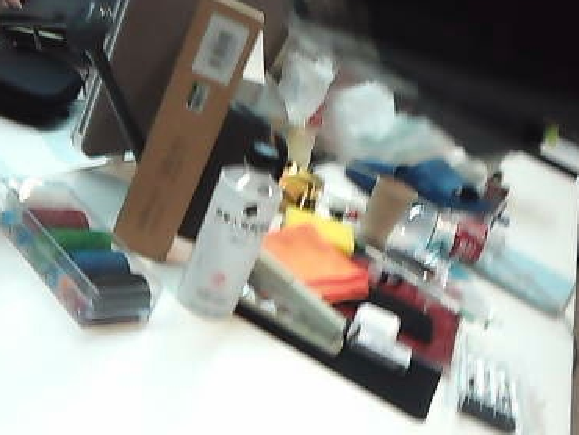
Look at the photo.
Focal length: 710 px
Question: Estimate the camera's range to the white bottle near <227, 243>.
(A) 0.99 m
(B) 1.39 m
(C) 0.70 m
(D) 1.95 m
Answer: C

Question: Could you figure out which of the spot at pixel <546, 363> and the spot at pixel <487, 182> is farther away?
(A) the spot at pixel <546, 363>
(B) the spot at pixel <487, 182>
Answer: B

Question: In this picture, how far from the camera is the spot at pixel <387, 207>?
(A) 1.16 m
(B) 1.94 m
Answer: A

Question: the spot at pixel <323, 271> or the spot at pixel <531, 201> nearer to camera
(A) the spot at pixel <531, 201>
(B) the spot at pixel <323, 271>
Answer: B

